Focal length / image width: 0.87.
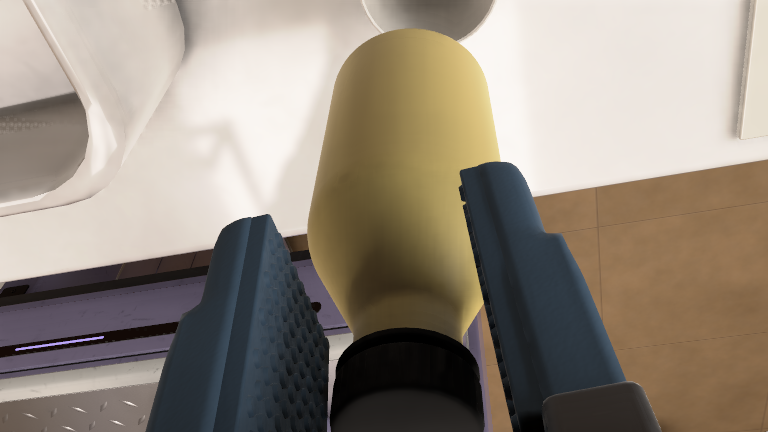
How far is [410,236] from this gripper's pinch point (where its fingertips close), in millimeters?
15

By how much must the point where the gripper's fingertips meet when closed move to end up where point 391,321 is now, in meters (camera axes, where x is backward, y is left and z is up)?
(-0.002, -0.001, -0.011)

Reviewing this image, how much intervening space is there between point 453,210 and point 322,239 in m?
0.032

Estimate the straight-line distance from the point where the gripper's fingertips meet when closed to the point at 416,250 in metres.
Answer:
0.013

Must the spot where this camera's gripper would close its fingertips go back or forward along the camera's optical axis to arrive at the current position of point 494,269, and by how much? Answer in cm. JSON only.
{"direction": "back", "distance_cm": 3.5}

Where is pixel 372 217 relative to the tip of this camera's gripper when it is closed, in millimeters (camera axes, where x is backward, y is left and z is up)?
(-17, 3, 9)

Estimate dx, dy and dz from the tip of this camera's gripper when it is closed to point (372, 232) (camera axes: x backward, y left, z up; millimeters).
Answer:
(-15, 3, 6)

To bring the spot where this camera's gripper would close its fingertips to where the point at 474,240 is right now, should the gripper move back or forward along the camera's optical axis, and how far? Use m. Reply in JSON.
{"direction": "back", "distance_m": 0.023}

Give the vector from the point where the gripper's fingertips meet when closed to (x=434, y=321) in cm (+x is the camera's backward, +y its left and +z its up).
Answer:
(-0.3, -0.9, -1.1)

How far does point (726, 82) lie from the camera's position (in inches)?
18.02

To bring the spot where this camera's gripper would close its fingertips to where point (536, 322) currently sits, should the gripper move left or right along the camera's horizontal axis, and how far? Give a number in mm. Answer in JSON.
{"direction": "right", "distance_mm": 19}

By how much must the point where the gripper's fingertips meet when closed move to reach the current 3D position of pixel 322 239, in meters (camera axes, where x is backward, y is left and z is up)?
(-0.026, 0.015, 0.004)

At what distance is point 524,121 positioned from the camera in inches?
18.98

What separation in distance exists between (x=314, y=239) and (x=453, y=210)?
0.035 metres

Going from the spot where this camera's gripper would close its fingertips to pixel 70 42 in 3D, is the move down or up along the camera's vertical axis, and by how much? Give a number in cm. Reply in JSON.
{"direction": "up", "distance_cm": 9.2}

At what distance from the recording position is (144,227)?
0.558m

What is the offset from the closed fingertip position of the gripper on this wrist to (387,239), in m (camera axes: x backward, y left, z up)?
(-0.013, 0.000, 0.005)

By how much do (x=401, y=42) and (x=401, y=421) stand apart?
0.118m

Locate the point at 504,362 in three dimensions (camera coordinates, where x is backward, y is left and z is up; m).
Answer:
(-0.084, -0.015, -0.018)

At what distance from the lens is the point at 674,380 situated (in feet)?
6.892
